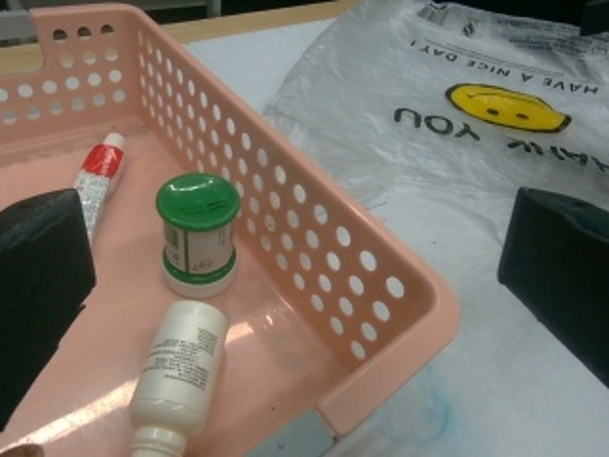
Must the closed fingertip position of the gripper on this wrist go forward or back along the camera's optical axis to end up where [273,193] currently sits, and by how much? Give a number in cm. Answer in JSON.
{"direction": "forward", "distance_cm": 9.7}

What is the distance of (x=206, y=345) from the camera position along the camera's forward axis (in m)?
0.171

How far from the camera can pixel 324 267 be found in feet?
0.628

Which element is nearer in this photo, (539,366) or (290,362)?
(290,362)

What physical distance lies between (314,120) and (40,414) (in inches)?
11.02

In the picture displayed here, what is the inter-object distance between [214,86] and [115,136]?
98 millimetres

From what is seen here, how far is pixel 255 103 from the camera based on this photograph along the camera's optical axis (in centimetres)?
36.9

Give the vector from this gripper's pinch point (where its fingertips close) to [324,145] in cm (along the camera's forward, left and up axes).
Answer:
(22.6, -1.8, 6.2)

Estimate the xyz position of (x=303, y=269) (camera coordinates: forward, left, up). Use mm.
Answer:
(205, 1, -20)

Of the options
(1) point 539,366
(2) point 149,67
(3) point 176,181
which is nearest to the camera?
(3) point 176,181

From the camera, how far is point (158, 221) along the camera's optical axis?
251 mm

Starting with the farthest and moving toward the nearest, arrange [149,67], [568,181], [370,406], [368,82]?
[368,82] > [568,181] > [149,67] > [370,406]

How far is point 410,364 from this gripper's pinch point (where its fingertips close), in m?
0.058

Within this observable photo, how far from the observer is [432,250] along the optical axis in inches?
10.91

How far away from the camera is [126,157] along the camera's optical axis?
28.7 cm

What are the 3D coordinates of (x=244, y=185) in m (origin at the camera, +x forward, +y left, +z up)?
(0.225, 0.033, 0.023)

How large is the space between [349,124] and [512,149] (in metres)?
0.149

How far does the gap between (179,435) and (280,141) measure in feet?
0.423

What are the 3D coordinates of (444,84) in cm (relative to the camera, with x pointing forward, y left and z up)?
(44.9, -14.8, 15.3)

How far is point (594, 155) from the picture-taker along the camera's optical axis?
1.303 feet

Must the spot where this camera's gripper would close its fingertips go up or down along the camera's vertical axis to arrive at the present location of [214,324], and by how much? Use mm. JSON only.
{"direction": "down", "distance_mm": 47}

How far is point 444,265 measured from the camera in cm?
26.9

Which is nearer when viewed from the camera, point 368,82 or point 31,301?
point 31,301

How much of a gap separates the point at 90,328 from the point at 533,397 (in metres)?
0.226

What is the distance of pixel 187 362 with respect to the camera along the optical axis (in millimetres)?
162

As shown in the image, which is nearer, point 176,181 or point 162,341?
point 162,341
